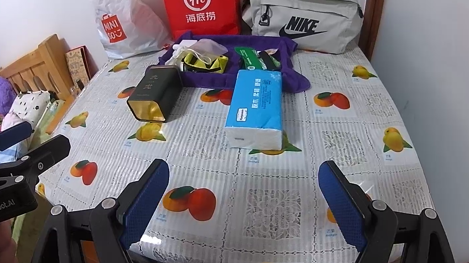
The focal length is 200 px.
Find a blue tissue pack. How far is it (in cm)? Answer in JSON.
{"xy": [253, 125], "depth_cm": 30.7}
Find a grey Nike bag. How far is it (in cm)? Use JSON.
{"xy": [319, 21], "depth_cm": 51.9}
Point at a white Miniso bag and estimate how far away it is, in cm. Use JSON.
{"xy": [130, 28], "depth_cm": 52.1}
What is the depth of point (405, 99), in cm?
50.0
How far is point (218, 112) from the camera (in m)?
0.412
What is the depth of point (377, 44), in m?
0.642
